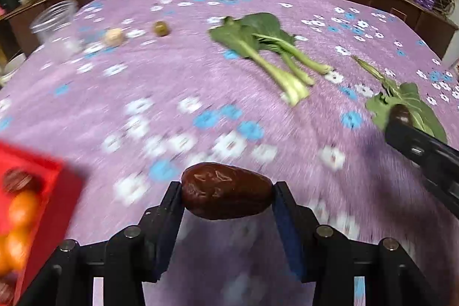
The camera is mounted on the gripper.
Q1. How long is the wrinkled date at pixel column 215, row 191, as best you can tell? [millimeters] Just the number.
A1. 45

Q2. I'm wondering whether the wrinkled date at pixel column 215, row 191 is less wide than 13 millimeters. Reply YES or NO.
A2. NO

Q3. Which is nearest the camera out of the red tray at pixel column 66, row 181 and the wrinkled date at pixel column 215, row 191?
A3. wrinkled date

